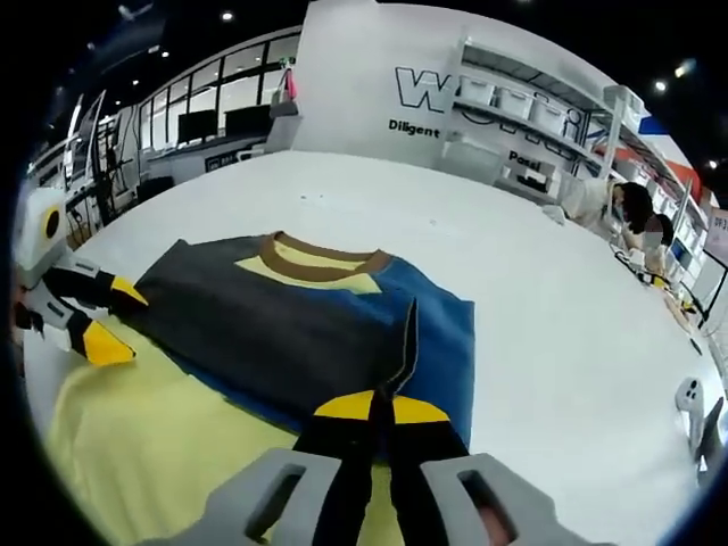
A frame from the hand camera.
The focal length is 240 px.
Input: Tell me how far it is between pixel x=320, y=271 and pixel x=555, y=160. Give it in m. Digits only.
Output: 2.86
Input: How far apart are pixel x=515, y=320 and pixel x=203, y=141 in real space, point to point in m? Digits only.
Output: 3.14
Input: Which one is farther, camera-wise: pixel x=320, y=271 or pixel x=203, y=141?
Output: pixel x=203, y=141
